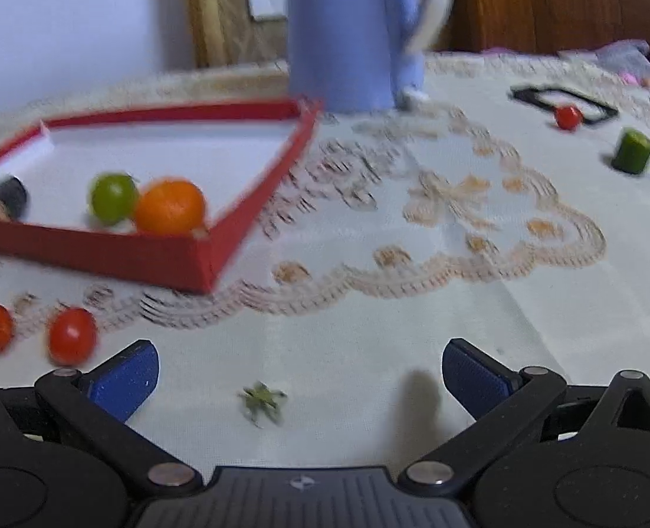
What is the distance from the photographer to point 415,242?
23.7 centimetres

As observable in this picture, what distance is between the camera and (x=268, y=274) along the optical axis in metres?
0.22

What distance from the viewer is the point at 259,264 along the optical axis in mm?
230

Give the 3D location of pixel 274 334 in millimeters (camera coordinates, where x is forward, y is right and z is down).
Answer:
(191, -22, 31)

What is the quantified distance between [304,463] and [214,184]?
0.714ft

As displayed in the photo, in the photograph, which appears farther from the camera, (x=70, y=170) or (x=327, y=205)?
(x=70, y=170)

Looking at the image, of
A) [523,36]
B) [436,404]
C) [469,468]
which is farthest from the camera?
[523,36]

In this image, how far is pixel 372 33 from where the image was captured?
370 mm

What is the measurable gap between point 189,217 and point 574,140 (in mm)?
336

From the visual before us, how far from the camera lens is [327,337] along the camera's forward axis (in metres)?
0.19

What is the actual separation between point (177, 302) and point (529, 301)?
171 millimetres

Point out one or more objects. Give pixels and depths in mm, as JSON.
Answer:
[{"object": "tomato", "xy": [568, 117], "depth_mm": 356}, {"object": "blue kettle", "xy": [353, 5], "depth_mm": 354}, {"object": "small green stem", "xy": [262, 400], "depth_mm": 162}]

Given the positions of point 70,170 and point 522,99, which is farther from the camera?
point 522,99

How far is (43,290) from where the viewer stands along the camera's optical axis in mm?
220

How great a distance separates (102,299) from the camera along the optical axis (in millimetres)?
213

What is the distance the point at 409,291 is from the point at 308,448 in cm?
9.3

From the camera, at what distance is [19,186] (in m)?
0.27

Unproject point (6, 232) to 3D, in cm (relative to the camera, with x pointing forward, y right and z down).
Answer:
(22.8, -20.2, -1.7)
